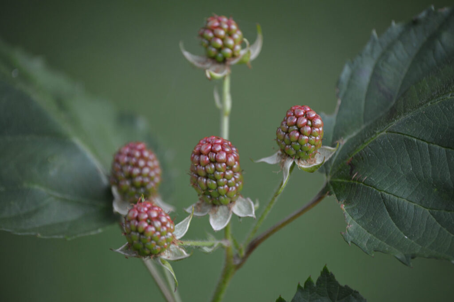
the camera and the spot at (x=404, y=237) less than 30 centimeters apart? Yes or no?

Yes

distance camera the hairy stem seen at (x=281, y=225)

16.0 centimeters

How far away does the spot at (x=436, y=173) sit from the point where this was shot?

14.9 centimeters

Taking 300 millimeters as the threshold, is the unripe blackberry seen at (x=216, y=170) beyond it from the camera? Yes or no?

No

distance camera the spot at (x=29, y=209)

18.4 centimeters

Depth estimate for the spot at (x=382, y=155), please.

15.6 centimeters

